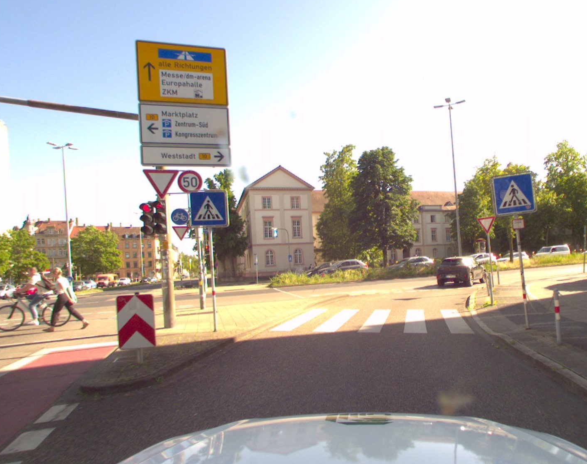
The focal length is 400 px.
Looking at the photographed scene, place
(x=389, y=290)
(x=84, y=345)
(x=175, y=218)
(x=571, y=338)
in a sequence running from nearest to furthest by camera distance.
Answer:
(x=571, y=338) → (x=84, y=345) → (x=175, y=218) → (x=389, y=290)

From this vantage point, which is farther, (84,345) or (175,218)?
(175,218)

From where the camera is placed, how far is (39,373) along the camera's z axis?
6.53 meters

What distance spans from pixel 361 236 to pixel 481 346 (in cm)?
4511

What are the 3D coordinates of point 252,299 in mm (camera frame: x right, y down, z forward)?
(-1773, 3054, 18813)

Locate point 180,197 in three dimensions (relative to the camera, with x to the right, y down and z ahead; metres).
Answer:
(-2.44, -0.76, 9.60)

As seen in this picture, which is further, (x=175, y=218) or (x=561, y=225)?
(x=561, y=225)

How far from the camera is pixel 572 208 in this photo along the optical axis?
56.0m

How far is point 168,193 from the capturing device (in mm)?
10622

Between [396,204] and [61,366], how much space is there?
45.8 meters

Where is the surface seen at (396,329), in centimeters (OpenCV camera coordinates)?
(232, 214, 864)

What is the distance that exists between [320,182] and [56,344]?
5359 cm

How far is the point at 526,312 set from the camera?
9.59 metres

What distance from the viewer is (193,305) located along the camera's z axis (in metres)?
17.3

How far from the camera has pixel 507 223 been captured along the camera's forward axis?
33985 mm

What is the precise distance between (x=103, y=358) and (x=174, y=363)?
80.3 inches

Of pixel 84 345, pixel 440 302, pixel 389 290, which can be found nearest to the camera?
pixel 84 345

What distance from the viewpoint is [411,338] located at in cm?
756

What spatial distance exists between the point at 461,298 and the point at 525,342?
27.6 ft

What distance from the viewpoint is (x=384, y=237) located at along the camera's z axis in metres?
53.8

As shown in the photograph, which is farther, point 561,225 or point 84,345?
point 561,225

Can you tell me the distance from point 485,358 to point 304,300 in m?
10.5

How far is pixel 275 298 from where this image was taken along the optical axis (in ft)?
59.3
